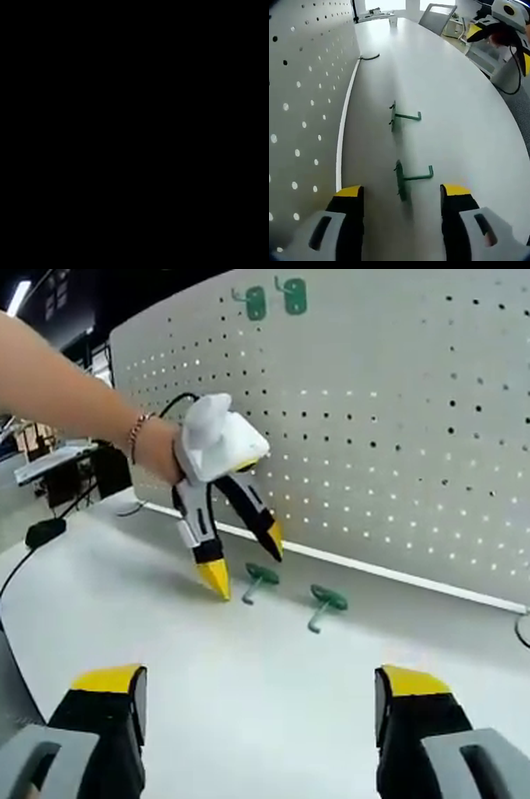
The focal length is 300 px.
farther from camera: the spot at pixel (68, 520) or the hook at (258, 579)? spot at pixel (68, 520)
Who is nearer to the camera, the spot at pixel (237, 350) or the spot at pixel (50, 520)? spot at pixel (237, 350)
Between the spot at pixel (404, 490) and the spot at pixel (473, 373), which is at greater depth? spot at pixel (404, 490)
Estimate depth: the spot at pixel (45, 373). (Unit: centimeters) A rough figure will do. 19
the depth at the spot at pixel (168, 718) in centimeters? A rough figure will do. 19
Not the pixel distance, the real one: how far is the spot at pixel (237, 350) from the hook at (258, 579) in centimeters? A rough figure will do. 28
